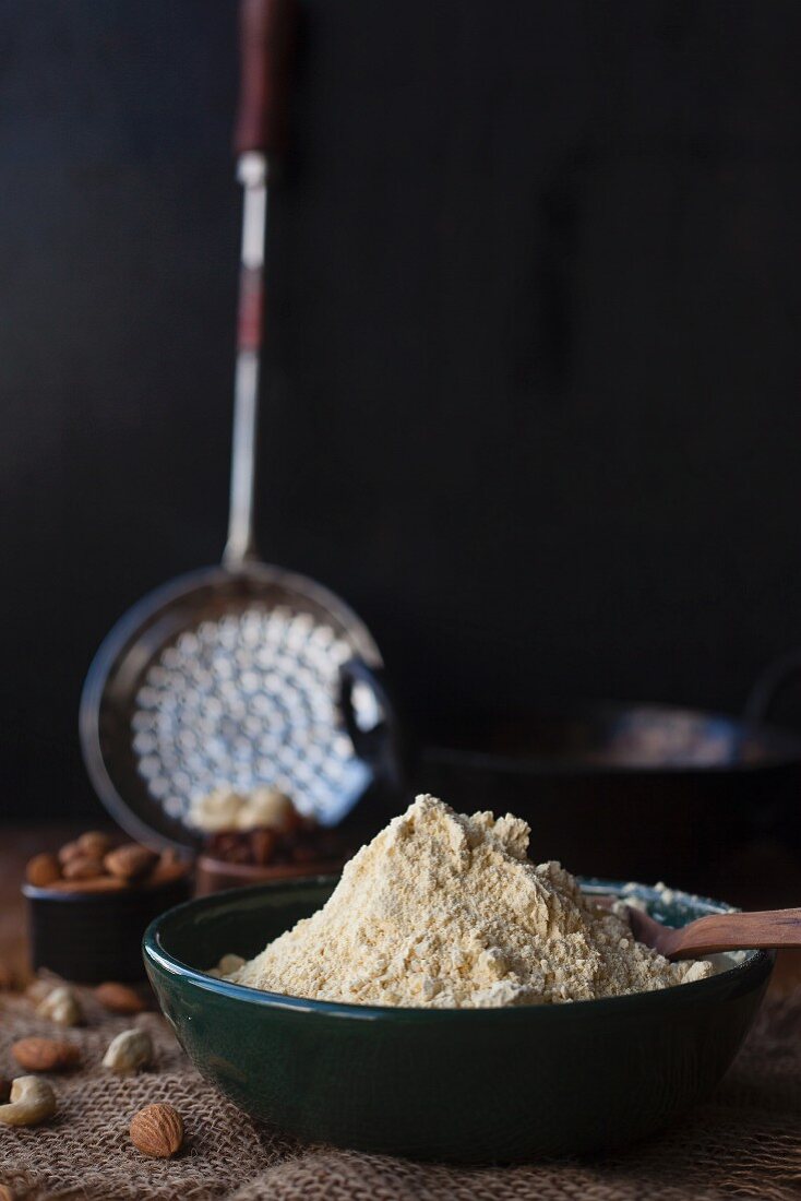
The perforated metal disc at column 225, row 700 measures 14.4 cm across.
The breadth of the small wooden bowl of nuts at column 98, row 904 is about 6.9 cm.
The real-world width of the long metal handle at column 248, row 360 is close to 1.2 cm.
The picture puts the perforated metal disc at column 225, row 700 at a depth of 108.8 cm.
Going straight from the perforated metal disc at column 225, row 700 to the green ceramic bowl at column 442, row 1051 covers 49.4 cm.
